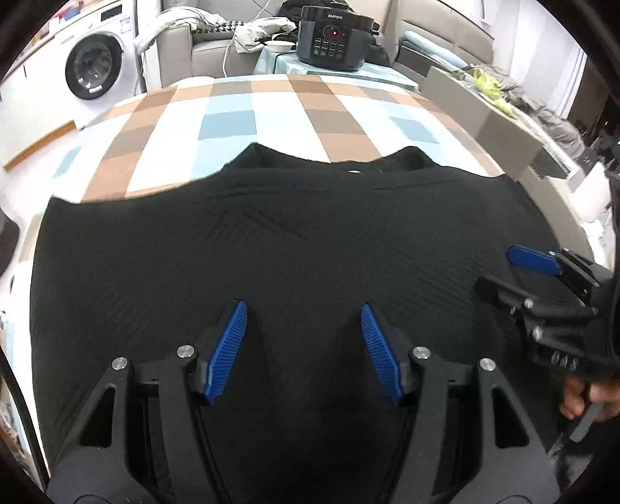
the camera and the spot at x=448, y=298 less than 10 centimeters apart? No
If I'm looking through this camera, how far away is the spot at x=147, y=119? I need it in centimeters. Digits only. 29.6
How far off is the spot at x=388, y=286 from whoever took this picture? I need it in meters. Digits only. 0.161
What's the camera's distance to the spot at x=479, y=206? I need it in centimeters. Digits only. 22.8
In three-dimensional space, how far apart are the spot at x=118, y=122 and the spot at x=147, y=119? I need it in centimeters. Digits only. 7.9
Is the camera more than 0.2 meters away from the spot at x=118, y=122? Yes
